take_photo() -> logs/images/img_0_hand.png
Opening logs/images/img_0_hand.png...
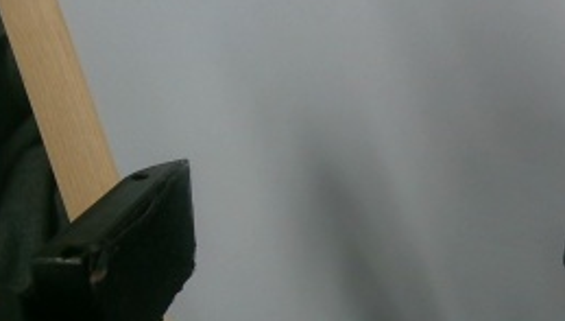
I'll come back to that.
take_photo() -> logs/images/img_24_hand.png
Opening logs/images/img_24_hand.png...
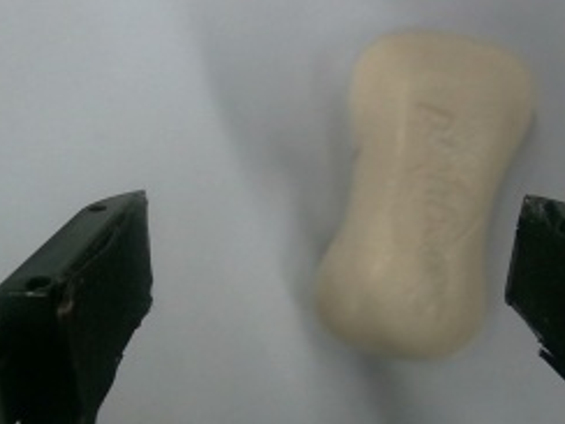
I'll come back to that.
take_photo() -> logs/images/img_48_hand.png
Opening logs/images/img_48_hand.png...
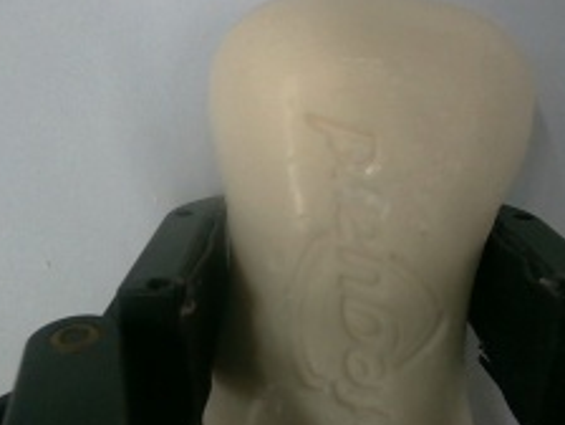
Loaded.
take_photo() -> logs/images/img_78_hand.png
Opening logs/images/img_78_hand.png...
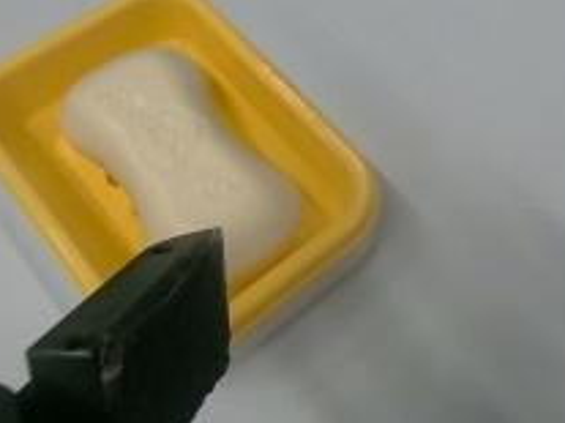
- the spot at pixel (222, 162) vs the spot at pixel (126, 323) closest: spot at pixel (126, 323)
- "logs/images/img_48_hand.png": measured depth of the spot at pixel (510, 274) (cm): 7.8
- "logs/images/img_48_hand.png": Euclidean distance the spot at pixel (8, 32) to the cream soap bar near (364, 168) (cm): 8.0
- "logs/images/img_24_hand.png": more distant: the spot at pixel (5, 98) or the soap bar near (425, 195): spot at pixel (5, 98)
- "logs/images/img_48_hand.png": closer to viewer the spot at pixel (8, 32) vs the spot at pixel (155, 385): spot at pixel (155, 385)
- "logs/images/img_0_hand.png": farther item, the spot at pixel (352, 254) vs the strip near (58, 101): strip near (58, 101)
